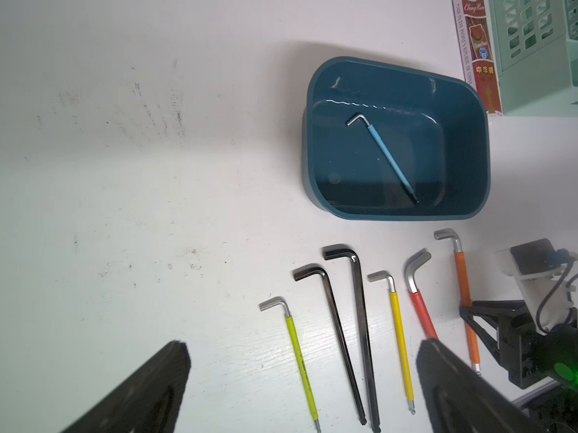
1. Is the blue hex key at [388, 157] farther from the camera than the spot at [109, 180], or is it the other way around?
the blue hex key at [388, 157]
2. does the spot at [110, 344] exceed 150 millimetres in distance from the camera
yep
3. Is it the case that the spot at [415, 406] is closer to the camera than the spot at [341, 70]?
nope
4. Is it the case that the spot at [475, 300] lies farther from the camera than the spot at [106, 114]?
yep
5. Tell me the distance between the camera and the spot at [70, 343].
252 millimetres
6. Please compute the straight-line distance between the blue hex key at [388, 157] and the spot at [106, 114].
334 millimetres
